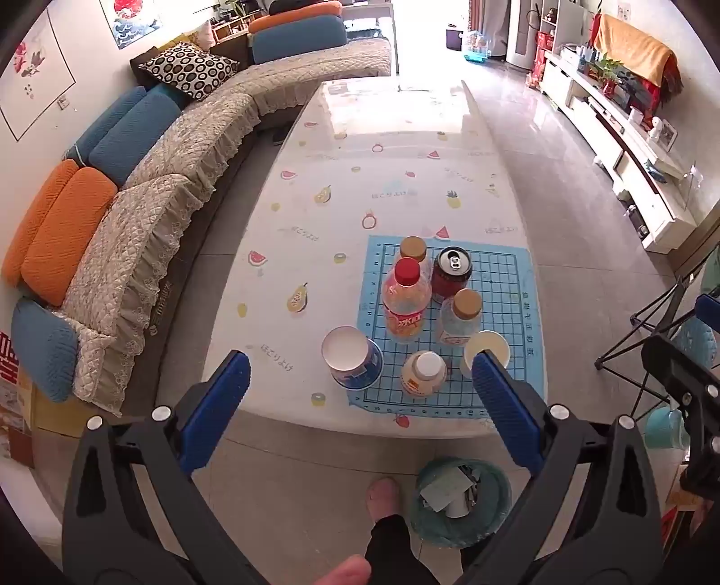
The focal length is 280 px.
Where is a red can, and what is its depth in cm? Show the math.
Pixel: (453, 267)
Edge pixels: (432, 272), (470, 277)
Size in the image = √((470 - 432)² + (277 - 272)²) = 38 px
Real size ≈ 6.0 cm
Depth = focal length × real size / size in the image = 280 × 6.0 / 38 = 44.2 cm
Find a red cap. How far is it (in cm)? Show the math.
Pixel: (406, 269)
Edge pixels: (407, 257), (407, 285)
Size in the image = 285 - 257 = 28 px
Real size ≈ 3.2 cm
Depth = focal length × real size / size in the image = 280 × 3.2 / 28 = 32.0 cm
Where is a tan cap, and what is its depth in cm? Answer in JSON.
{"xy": [466, 303], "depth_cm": 34.7}
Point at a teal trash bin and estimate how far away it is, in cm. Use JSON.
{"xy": [491, 498], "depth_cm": 50.3}
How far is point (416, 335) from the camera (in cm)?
44.6
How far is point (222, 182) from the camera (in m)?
1.32
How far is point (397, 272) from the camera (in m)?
0.31
